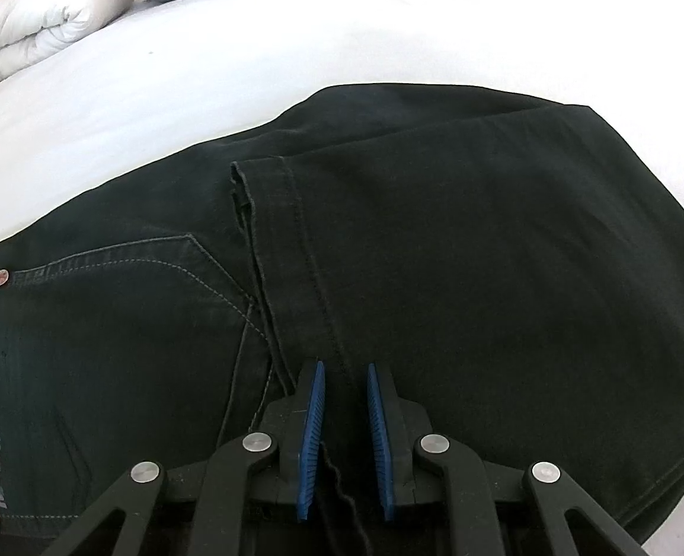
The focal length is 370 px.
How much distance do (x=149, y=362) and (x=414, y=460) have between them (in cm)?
11.1

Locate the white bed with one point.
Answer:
(355, 35)

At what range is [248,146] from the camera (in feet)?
0.639

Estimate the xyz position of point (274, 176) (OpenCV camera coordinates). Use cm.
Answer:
(-3.3, -4.9, 17.1)

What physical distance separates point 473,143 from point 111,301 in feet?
0.659

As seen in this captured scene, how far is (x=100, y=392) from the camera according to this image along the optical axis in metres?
0.125

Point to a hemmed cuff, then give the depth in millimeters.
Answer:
[267,194], 165 millimeters

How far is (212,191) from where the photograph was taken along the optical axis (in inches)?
7.02

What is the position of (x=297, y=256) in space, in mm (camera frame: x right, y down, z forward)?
(-18, -9, 149)

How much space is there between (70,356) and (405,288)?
0.500 feet

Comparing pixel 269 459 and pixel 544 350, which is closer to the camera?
pixel 269 459

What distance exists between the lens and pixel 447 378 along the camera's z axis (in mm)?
123

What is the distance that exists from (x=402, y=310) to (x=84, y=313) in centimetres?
14.5

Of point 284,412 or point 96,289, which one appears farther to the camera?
point 96,289

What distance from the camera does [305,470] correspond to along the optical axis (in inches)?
2.84

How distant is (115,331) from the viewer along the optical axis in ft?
0.458

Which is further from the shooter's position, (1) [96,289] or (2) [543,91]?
(2) [543,91]

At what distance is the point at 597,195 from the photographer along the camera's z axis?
168 millimetres

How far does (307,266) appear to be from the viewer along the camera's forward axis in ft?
0.480
